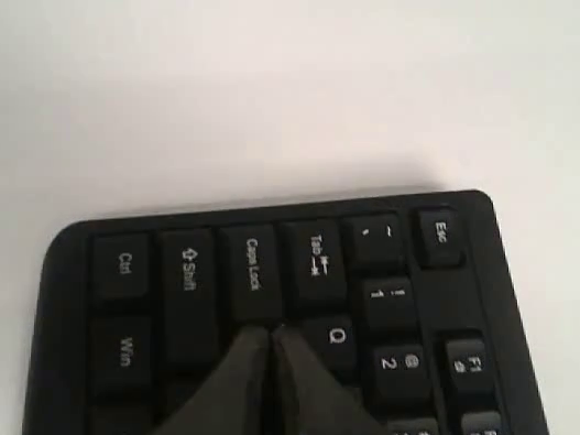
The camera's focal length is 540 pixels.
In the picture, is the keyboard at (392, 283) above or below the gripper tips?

above

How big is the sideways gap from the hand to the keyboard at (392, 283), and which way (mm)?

36 mm to the right

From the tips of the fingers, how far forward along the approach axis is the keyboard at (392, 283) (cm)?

4.1 cm

